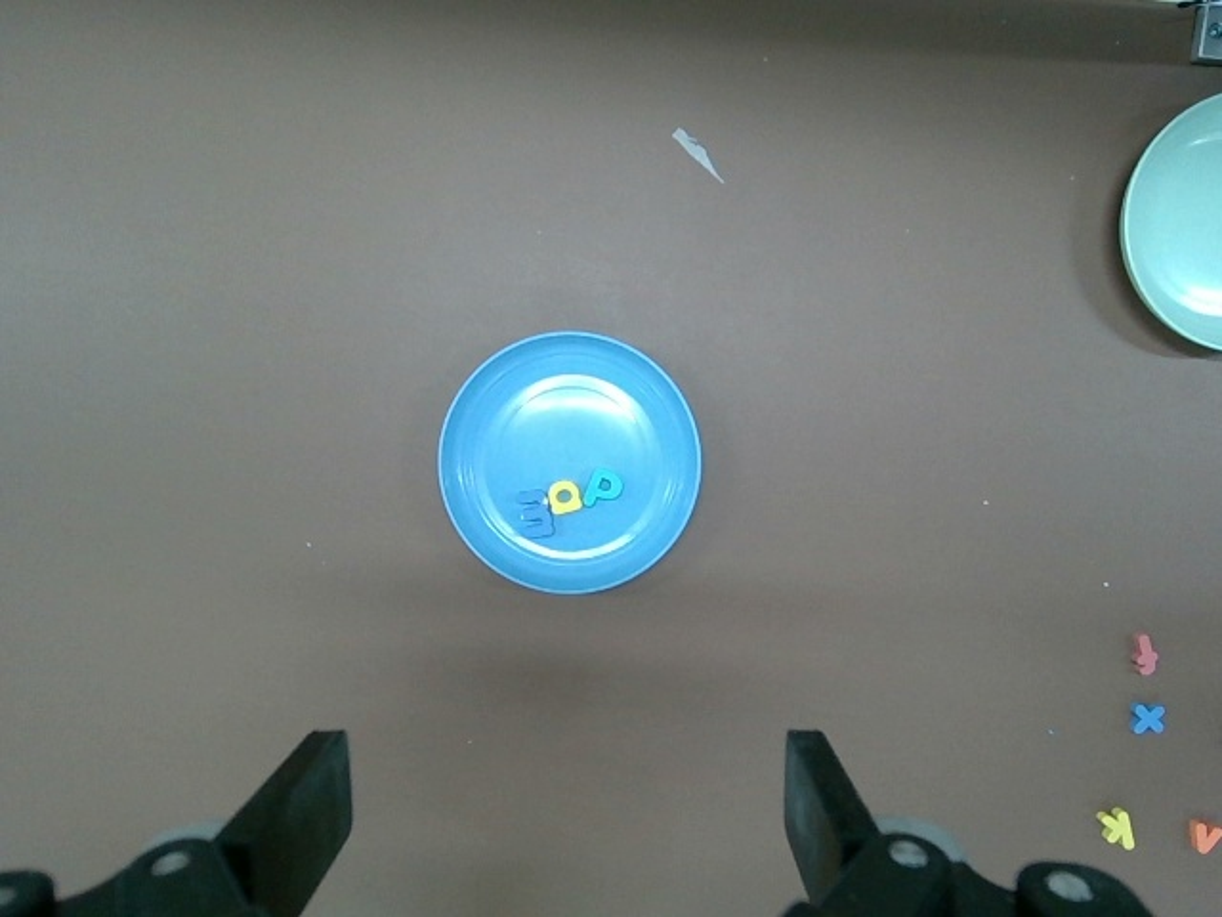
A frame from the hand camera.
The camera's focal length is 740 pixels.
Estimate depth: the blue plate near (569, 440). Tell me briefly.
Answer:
Around 57.5 cm.
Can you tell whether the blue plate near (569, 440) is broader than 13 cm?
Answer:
Yes.
